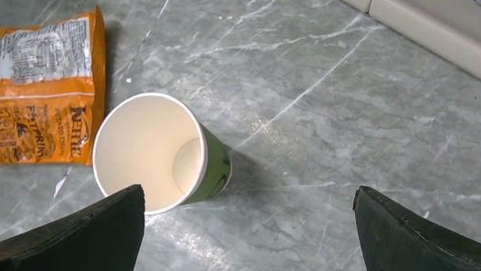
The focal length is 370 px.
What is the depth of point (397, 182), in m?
0.32
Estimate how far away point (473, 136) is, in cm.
31.4
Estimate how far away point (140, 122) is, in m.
0.29
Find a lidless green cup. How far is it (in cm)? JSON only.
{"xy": [154, 144], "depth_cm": 32.5}
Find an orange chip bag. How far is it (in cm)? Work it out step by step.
Pixel: (31, 82)
Endpoints: (32, 28), (32, 162)
Size in pixels = 162 - 28 = 134 px
True size: about 14.7 cm
Depth = focal length * true size / size in pixels = 370 * 14.7 / 134 = 40.6 cm
